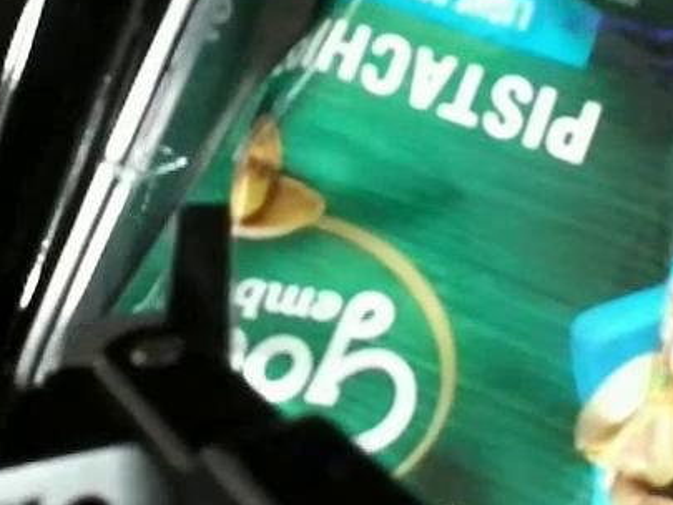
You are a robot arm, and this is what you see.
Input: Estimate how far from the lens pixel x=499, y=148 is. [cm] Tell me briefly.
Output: Approximately 17.4 cm.
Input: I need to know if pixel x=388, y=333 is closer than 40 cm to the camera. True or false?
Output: true
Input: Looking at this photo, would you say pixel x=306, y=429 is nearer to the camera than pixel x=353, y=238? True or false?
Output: true
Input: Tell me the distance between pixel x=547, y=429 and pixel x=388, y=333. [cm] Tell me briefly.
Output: My estimate is 2.5 cm.
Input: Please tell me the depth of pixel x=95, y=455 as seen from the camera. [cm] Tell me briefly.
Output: Roughly 11.5 cm from the viewpoint.
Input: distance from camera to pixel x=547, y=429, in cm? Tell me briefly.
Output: Around 16.9 cm.
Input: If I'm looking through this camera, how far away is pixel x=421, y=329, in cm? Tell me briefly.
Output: Estimated at 17.3 cm.
